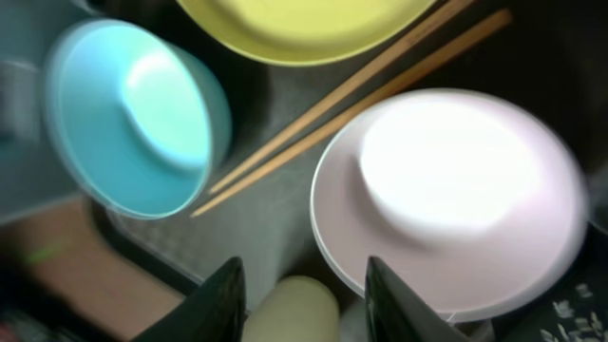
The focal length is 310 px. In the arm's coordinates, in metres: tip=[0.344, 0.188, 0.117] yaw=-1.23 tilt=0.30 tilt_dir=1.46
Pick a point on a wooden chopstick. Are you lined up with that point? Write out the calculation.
Wooden chopstick: at (501, 18)
Spot straight below the gripper: (347, 178)
Gap right in the picture ≈ 0.073 m
Gap up in the picture ≈ 0.090 m
Picture right, in the arm's axes = (cos(yaw), sin(yaw)) = (cos(-1.23), sin(-1.23)) = (0.334, -0.942)
Picture up, in the arm's axes = (-sin(yaw), cos(yaw)) = (0.942, 0.334)
Move = gap right · picture right + gap up · picture up = 0.073 · (0.334, -0.942) + 0.090 · (0.942, 0.334) = (0.109, -0.039) m
Target = tip + move = (0.344, 0.188) + (0.109, -0.039) = (0.453, 0.149) m
Distance to move = √(0.109² + (-0.039)²) = 0.116 m
Lined up (within 0.02 m)? 0.116 ≥ 0.02, so no
